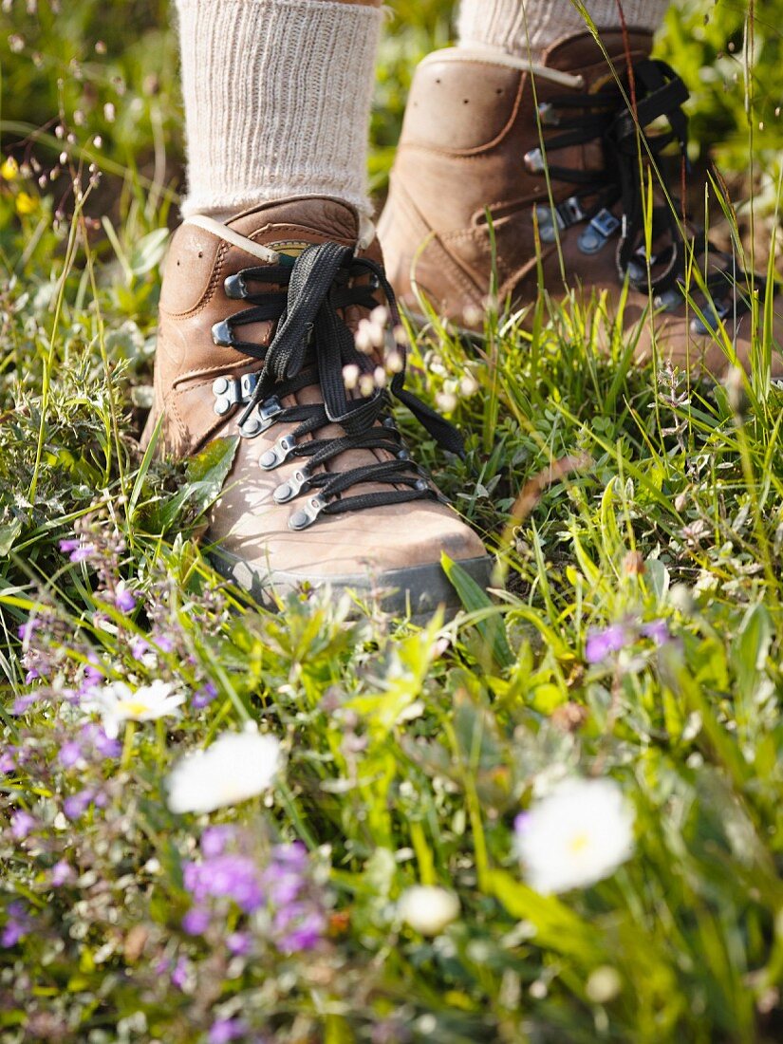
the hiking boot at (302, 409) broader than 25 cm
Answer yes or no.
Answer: No
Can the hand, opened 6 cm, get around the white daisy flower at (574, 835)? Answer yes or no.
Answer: Yes
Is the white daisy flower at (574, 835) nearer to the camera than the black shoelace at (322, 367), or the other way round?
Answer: white daisy flower
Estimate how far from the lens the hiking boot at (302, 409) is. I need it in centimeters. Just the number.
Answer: 61.6
